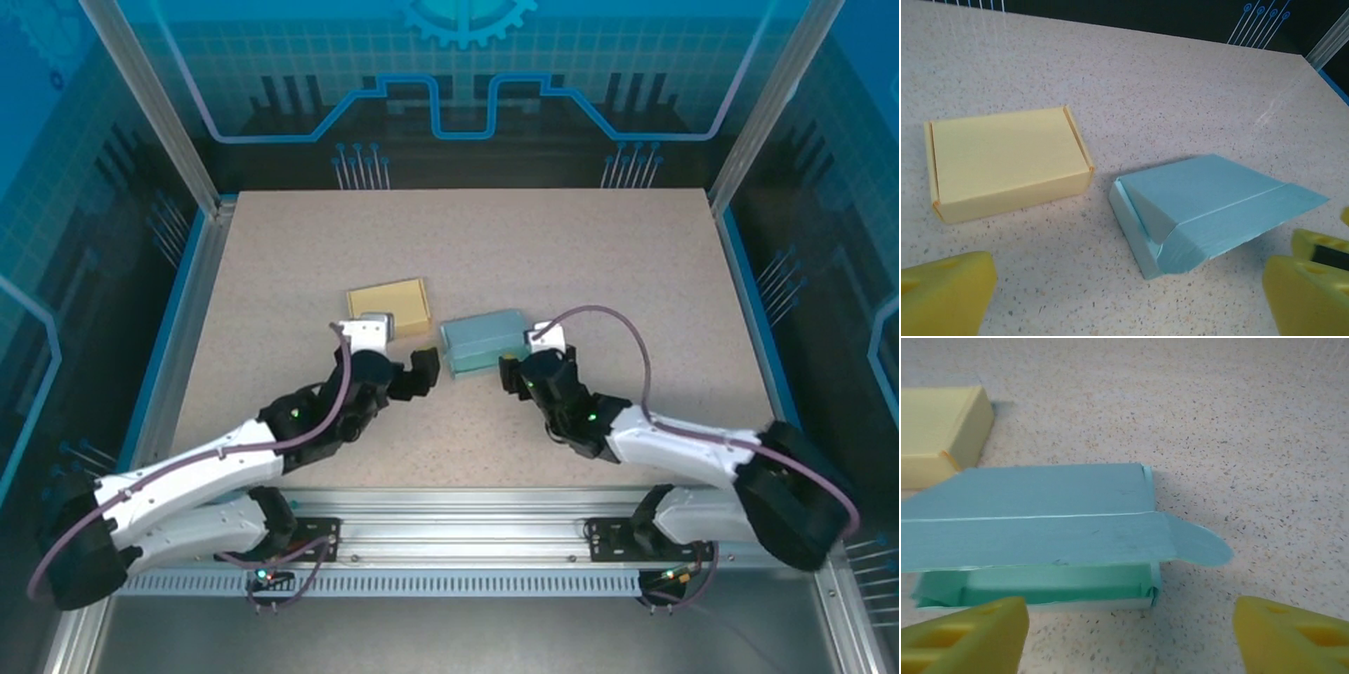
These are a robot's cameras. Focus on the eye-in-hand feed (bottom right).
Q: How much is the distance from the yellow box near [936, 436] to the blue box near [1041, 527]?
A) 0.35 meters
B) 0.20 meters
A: B
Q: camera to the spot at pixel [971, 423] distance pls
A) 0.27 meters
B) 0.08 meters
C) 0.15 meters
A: A
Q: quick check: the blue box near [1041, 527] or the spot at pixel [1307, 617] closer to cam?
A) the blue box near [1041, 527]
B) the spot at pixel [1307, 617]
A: B
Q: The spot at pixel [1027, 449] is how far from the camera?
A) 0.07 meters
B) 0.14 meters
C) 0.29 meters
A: C
